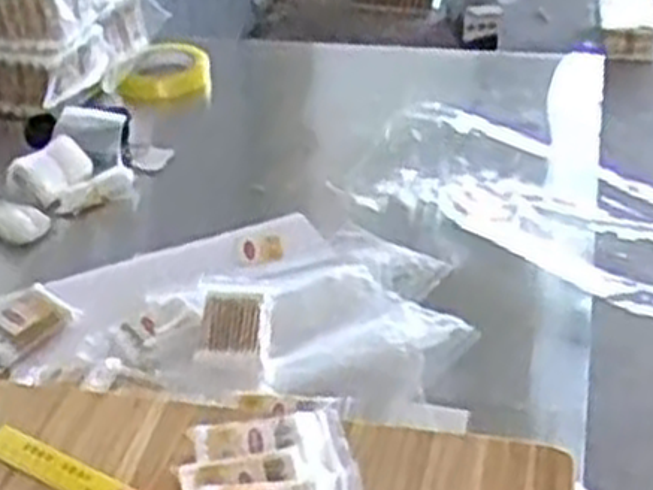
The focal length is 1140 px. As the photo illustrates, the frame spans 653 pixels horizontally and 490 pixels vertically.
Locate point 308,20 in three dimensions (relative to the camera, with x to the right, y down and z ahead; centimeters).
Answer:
(-4.2, -52.2, 264.8)

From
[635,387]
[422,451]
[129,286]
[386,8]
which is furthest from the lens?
[386,8]

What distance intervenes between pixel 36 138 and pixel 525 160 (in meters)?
0.547

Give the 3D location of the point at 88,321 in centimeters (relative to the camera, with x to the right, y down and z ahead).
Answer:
(-21.2, 6.9, 100.9)

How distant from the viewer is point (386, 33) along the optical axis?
2738 mm

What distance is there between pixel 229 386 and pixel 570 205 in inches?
17.31

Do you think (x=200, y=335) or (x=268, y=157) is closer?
(x=200, y=335)

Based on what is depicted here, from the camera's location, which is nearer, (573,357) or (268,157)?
(573,357)

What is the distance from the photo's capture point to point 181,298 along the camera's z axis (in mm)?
1009

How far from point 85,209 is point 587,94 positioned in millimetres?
593

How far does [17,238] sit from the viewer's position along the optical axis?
1160 millimetres

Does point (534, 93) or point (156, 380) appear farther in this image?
point (534, 93)

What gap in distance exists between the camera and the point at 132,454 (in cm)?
79.8

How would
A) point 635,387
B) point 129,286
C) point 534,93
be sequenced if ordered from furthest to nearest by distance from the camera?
point 635,387 → point 534,93 → point 129,286

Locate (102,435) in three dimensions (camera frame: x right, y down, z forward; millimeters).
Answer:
(-166, 141, 836)

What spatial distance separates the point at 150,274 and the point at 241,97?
1.519 ft

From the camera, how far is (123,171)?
4.026 feet

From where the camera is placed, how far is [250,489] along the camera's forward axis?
2.351 feet

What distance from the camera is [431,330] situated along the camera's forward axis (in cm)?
97.0

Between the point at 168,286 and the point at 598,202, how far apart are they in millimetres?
439

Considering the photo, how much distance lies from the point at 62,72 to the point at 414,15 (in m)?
1.541

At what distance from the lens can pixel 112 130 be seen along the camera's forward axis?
50.56 inches

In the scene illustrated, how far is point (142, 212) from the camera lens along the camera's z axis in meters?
1.244
